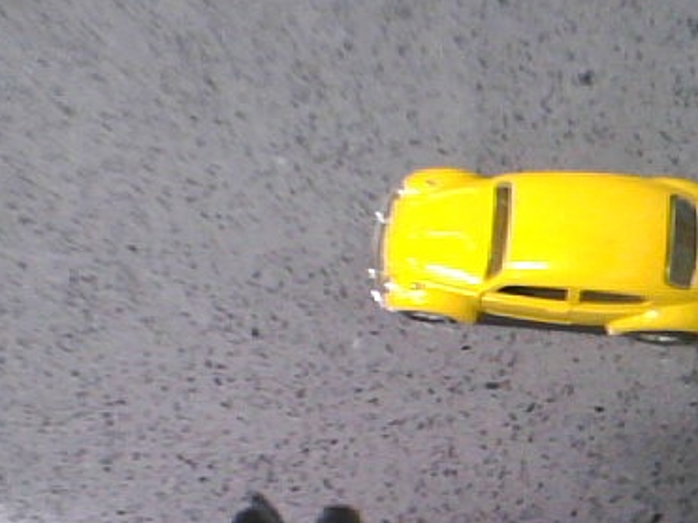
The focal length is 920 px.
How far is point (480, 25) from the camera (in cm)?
31.8
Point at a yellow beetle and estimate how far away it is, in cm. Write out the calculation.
Position in the image: (623, 254)
Edges: (560, 324), (574, 174)
Size in pixels = √((574 − 560)² + (324 − 174)²) = 151 px
Physical size ≈ 4.4 cm
Distance = focal length × physical size / size in pixels = 920 × 4.4 / 151 = 26.8 cm
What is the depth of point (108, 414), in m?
0.322
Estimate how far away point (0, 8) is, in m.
0.370
